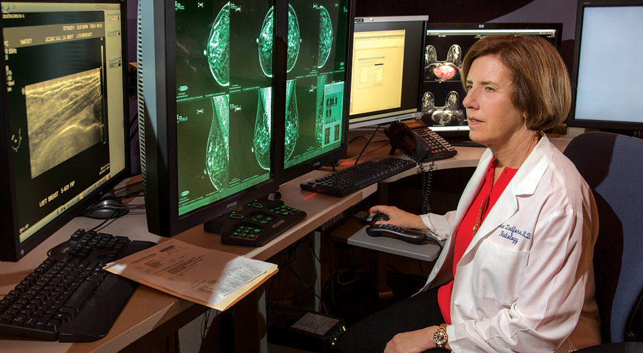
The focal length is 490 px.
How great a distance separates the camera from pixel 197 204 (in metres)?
1.15

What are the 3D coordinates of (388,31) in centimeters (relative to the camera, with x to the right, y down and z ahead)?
(30, -65, 221)

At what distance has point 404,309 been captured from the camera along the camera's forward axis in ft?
5.03

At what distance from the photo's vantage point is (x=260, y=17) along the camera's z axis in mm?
1276

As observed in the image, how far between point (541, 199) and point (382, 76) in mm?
1217

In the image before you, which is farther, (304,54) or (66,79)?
(304,54)

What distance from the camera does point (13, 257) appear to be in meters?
0.83

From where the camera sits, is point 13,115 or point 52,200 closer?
point 13,115

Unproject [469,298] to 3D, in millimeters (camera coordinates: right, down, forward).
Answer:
(387, 321, 1297)

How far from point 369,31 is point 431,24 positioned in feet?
1.37

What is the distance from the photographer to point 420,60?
238cm

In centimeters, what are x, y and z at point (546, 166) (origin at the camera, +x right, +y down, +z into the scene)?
(56, -2, 123)

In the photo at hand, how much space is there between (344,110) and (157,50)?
96cm

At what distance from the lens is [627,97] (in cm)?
236

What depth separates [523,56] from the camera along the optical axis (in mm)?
1292

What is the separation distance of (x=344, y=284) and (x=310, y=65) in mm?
1615

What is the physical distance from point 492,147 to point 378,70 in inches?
36.9

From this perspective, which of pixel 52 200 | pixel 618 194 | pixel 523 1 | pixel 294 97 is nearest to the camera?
pixel 52 200

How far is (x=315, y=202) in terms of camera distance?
1571 millimetres

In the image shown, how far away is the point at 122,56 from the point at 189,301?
2.23 ft

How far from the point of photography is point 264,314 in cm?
135

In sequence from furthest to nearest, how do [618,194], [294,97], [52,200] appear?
[294,97]
[618,194]
[52,200]

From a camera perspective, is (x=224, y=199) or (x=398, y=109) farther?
(x=398, y=109)
